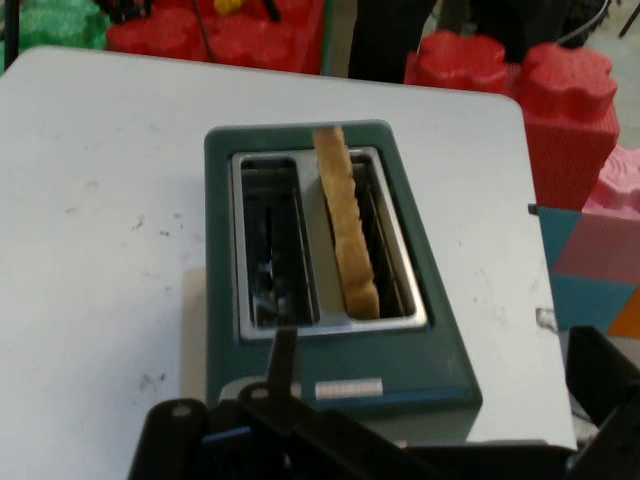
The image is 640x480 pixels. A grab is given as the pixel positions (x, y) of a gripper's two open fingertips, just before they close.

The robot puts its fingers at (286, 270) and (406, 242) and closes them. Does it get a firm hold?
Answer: Yes

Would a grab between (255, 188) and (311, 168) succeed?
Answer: No

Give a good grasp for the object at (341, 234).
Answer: [[299, 224], [372, 209]]

